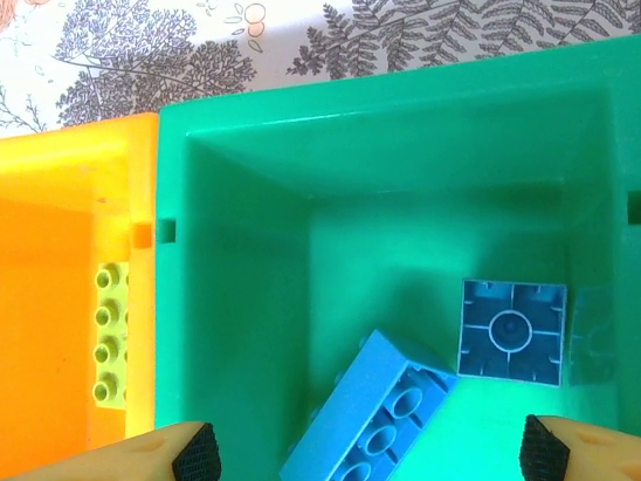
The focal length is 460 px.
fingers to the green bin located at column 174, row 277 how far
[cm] 7
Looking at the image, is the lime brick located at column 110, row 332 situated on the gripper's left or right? left
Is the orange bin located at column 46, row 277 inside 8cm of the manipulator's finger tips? No
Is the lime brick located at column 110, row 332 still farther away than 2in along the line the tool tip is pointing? Yes
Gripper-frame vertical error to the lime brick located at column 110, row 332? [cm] 4 down
